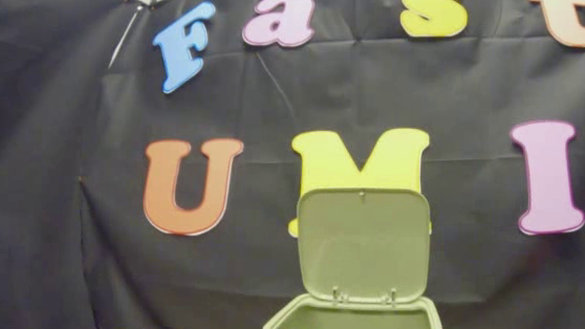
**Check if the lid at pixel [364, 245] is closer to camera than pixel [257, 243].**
yes

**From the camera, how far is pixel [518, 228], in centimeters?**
about 60.9 centimeters

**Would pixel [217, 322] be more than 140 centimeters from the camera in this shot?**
no

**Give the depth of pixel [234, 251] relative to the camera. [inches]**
about 33.0 inches

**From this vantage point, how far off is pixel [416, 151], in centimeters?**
about 76.8 centimeters

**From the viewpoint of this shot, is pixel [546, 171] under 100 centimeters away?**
yes

